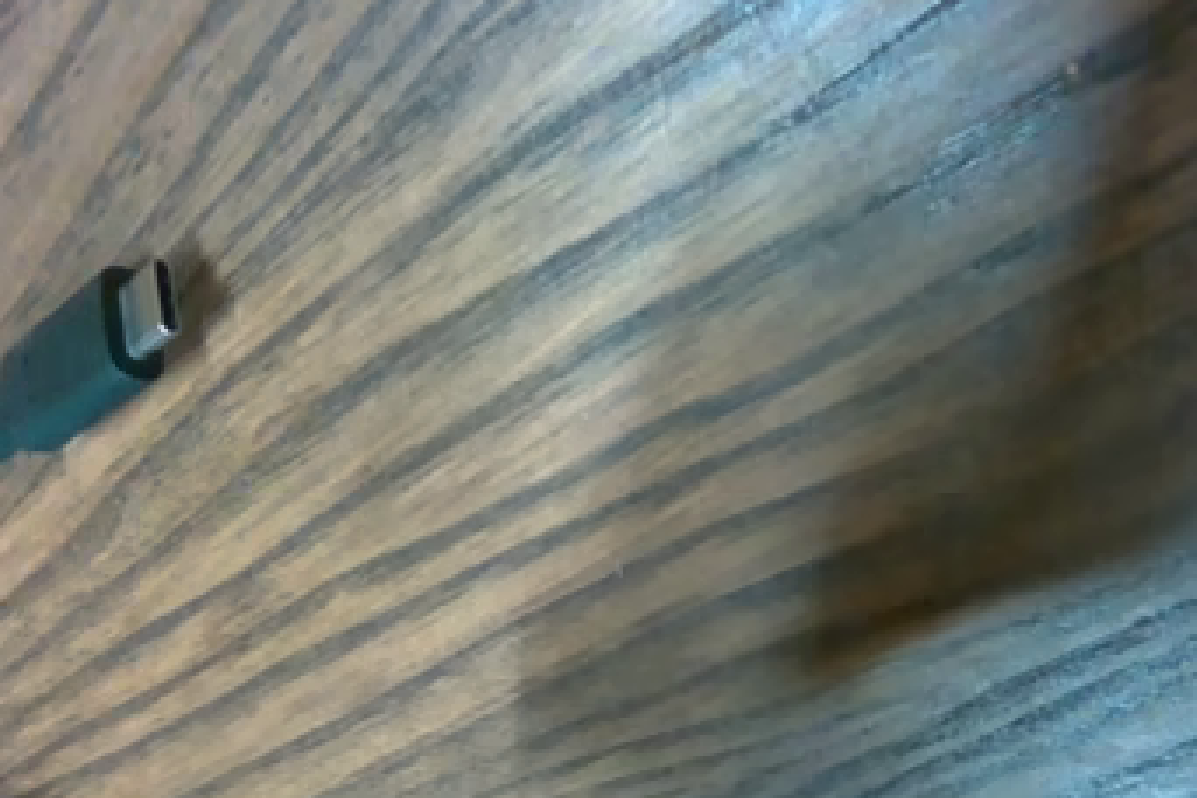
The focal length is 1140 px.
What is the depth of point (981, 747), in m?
0.108
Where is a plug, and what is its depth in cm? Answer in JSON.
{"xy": [85, 358], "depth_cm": 11.4}
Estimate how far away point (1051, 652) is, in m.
0.101
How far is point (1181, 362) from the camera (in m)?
0.086
